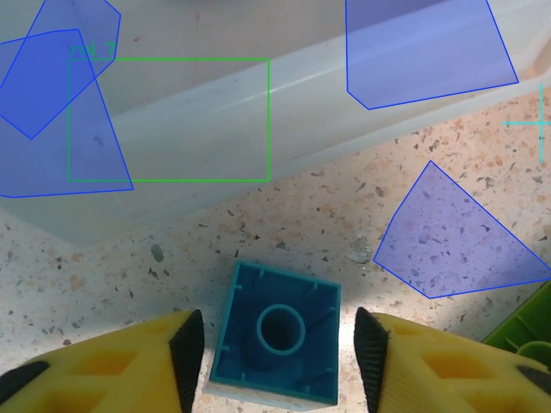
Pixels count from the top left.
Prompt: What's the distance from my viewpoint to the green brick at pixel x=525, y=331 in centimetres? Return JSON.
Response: {"answer_cm": 11.2}

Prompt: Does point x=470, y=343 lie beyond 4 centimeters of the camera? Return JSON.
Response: {"answer": true}

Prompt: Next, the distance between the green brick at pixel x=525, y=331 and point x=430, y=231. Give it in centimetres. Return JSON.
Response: {"answer_cm": 4.9}

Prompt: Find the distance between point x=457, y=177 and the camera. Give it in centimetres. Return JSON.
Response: {"answer_cm": 10.7}

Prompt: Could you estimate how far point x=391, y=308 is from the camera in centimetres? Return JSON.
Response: {"answer_cm": 11.2}

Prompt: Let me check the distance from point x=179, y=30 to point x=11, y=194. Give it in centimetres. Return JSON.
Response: {"answer_cm": 6.7}

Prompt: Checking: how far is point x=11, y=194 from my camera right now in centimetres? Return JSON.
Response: {"answer_cm": 9.6}

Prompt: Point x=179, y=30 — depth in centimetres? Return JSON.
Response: {"answer_cm": 9.1}

